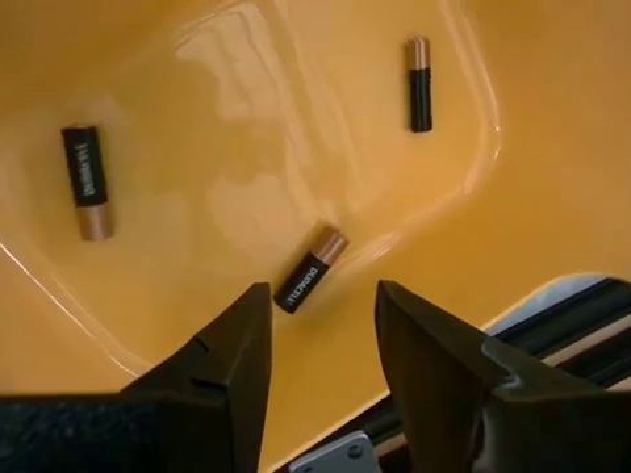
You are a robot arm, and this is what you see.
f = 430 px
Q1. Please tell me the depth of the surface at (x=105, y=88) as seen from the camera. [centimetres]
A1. 17.5 cm.

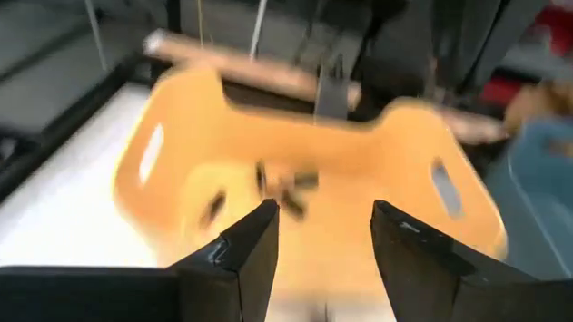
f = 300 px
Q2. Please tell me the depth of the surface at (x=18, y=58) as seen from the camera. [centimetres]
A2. 175.2 cm.

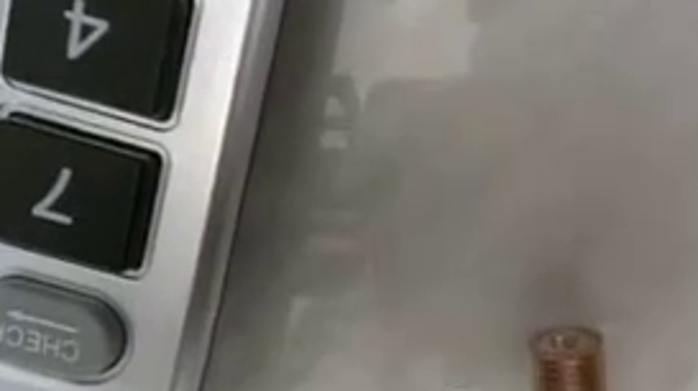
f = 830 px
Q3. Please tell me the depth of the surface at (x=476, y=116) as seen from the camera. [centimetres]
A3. 10.4 cm.

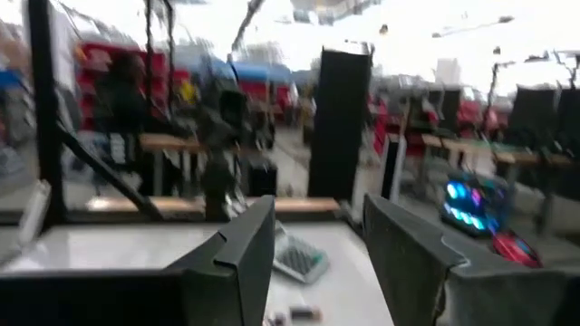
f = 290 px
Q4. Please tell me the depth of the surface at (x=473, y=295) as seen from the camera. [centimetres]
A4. 5.2 cm.

